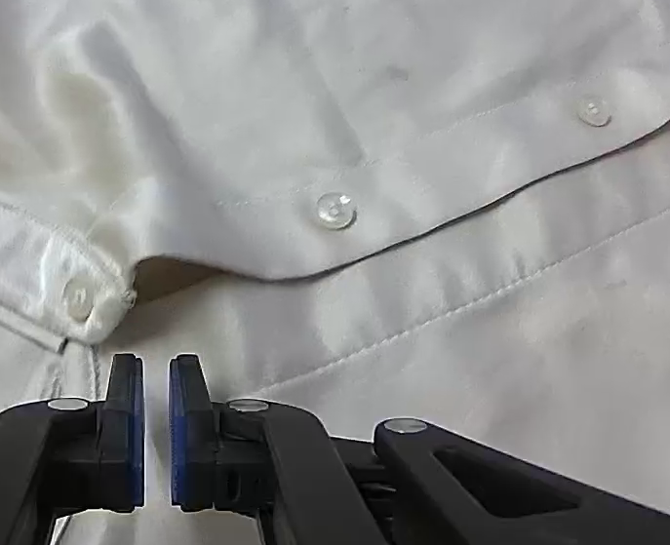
> Estimate, in the real 3D scene, the distance from the spot at column 539, row 390 to the white shirt located at column 368, row 12.
12.7 cm or so.
> What depth would a depth sensor at the camera report for the spot at column 198, row 200?
That's 19.6 cm.
> What's the distance to the white shirt located at column 368, row 12 from the camera position?
Its depth is about 22.3 cm.
> Find the depth of the spot at column 146, row 238.
Roughly 18.0 cm.
> How far into the scene is the spot at column 548, row 256, counting from the camera?
Its depth is about 19.3 cm.
